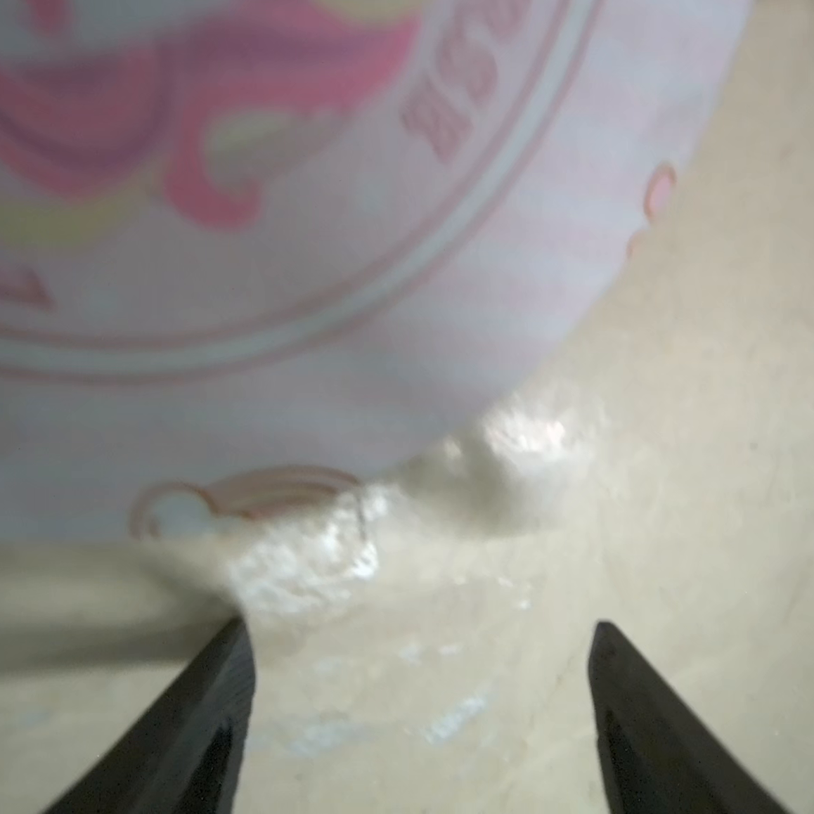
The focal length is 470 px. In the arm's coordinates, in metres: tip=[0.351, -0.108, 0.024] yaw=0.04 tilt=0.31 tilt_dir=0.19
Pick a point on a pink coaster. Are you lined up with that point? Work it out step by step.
Pink coaster: pixel (218, 277)
Where the gripper would land: (431, 619)
Gap right in the image ≈ -0.029 m
Gap up in the image ≈ 0.071 m
Image right, in the arm's axes = (cos(yaw), sin(yaw)) = (cos(0.04), sin(0.04)) = (0.999, 0.040)
Image up, in the arm's axes = (-sin(yaw), cos(yaw)) = (-0.040, 0.999)
Move = gap right * image right + gap up * image up = -0.029 * (0.999, 0.040) + 0.071 * (-0.040, 0.999) = (-0.032, 0.070) m
Goal = tip + move = (0.351, -0.108) + (-0.032, 0.070) = (0.319, -0.038) m
Distance to move = sqrt((-0.032)^2 + 0.070^2) = 0.077 m
Lined up (within 0.02 m)? 0.077 >= 0.02, so no
